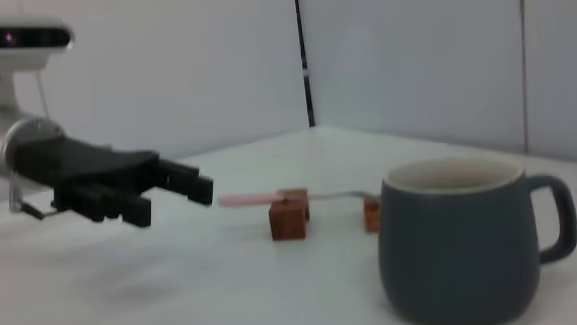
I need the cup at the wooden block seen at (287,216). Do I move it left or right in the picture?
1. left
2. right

1

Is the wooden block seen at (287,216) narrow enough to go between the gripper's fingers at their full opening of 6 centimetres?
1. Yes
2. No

1

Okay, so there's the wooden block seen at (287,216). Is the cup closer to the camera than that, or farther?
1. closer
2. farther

1

